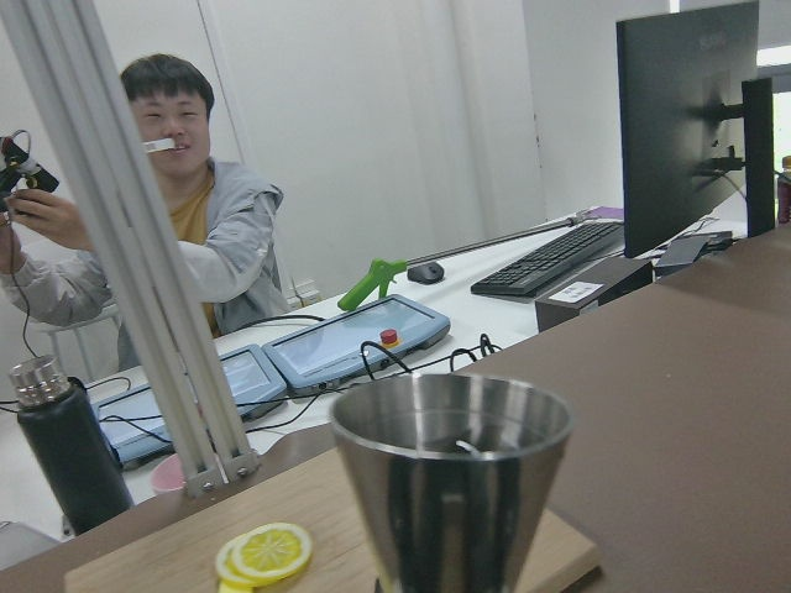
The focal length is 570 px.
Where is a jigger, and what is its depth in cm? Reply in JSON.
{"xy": [451, 456], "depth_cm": 16.7}
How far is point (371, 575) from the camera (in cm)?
39.1
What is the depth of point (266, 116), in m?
2.404
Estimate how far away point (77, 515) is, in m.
0.634
